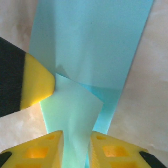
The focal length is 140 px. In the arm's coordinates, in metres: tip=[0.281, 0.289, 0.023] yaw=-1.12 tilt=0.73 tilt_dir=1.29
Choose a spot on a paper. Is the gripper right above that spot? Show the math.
Paper: at (92, 38)
Spot straight below the gripper: (85, 132)
Error right in the picture ≈ 0.007 m
Error up in the picture ≈ 0.069 m
Picture right, in the arm's axes = (cos(yaw), sin(yaw)) = (cos(-1.12), sin(-1.12)) = (0.436, -0.900)
Picture up, in the arm's axes = (-sin(yaw), cos(yaw)) = (0.900, 0.436)
Move = error right · picture right + error up · picture up = 0.007 · (0.436, -0.900) + 0.069 · (0.900, 0.436) = (0.065, 0.024) m
Target = tip + move = (0.281, 0.289) + (0.065, 0.024) = (0.346, 0.313) m
Distance to move = √(0.065² + 0.024²) = 0.069 m
Lined up (within 0.02 m)? 0.069 ≥ 0.02, so no
